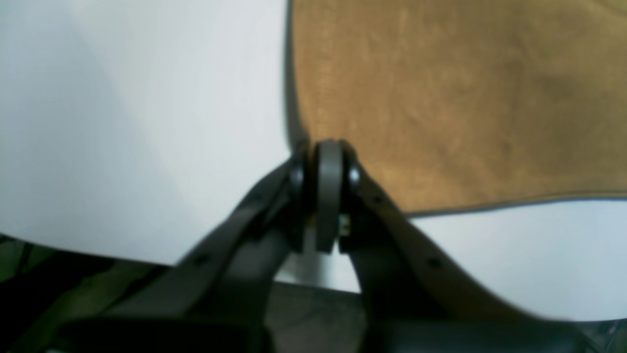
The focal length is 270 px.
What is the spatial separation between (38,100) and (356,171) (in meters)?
0.140

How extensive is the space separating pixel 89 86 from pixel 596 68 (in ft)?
0.734

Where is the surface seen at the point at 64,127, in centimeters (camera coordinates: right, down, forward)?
(-11.2, -2.3, 11.6)

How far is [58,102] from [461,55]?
178 millimetres

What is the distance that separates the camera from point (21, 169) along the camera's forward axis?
4.67 inches

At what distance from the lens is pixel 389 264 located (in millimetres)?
72

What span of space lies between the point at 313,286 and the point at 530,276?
0.114 m

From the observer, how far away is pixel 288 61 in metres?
0.113

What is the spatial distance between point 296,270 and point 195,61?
0.107 metres

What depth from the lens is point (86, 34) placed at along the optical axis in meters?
0.109

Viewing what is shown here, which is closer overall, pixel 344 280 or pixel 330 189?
pixel 330 189

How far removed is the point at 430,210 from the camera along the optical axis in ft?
0.429

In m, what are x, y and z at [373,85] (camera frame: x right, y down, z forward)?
(0.024, -0.043, 0.120)

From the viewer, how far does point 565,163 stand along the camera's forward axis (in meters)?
0.126

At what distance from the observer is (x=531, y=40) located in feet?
0.377

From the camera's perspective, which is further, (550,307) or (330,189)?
(550,307)

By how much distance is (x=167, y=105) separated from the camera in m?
0.116

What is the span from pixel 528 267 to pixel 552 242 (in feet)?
0.058

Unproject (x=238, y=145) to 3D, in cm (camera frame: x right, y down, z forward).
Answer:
(-3.6, -1.5, 12.0)

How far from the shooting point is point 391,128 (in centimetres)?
12.4
